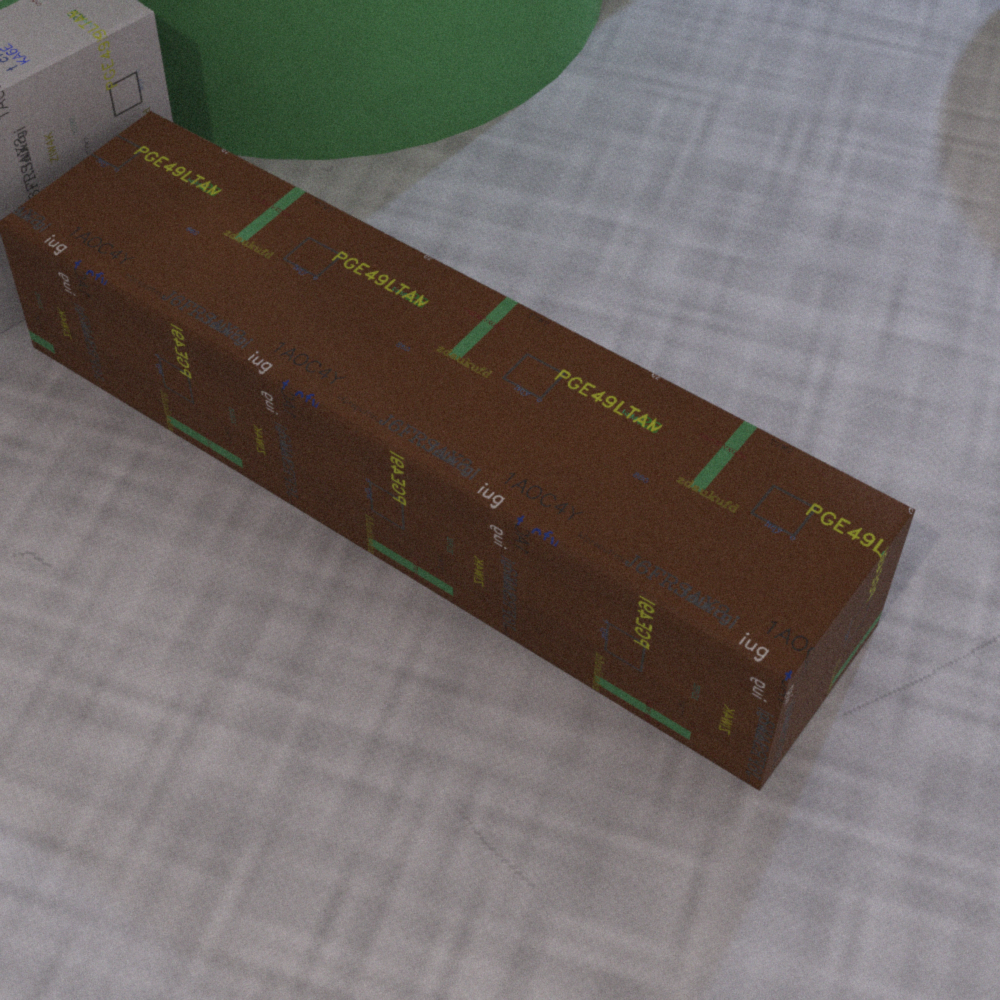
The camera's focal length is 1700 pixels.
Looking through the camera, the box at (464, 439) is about 0.326 m away.
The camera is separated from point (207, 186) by 0.371 m.
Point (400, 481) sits 0.330 m from the camera.
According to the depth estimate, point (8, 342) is 0.396 m from the camera.
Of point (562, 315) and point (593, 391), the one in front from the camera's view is point (593, 391).
